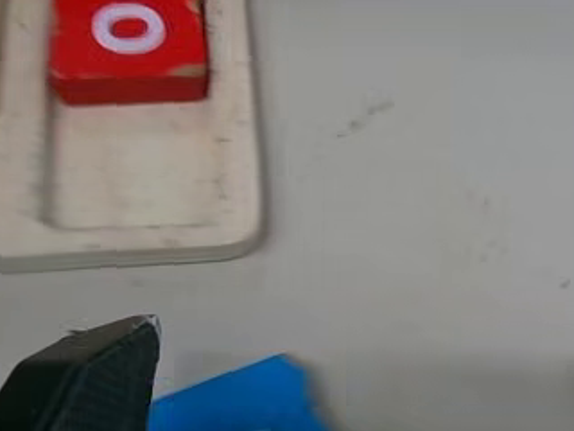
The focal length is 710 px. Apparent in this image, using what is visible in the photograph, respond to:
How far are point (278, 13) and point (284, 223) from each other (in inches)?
2.18

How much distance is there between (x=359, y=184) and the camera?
0.483ft

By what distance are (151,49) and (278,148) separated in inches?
1.28

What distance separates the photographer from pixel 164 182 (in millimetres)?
141

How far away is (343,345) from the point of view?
0.421 feet

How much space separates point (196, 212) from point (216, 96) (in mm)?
28

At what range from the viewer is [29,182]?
0.453ft

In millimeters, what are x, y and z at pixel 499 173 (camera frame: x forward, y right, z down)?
(152, 46, -9)

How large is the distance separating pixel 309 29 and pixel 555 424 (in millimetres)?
101

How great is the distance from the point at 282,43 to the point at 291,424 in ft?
0.284

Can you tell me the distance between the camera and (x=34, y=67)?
5.92 inches

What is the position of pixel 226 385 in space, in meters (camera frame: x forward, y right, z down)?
(0.120, -0.010, 0.029)

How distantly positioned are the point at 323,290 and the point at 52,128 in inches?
2.47

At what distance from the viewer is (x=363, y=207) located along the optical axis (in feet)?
0.473

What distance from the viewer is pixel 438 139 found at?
15.5cm

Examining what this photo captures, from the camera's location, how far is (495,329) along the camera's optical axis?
0.433ft

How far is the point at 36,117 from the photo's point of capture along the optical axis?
14.5cm

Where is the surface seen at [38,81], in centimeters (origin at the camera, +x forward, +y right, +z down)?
(14.9, -5.0, -2.7)
